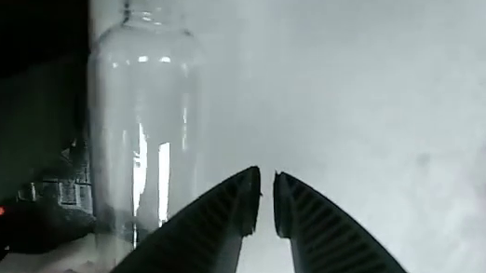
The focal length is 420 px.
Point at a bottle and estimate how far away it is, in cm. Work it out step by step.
Location: (145, 61)
Edge pixels: (90, 124), (198, 124)
Apparent span = 198 - 90 = 108 px
Physical span ≈ 4.7 cm
Distance from the camera = focal length * physical span / apparent span = 420 * 4.7 / 108 = 18.3 cm
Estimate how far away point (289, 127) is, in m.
0.184
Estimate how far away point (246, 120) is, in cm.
18.5
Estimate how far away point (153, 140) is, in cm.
18.8
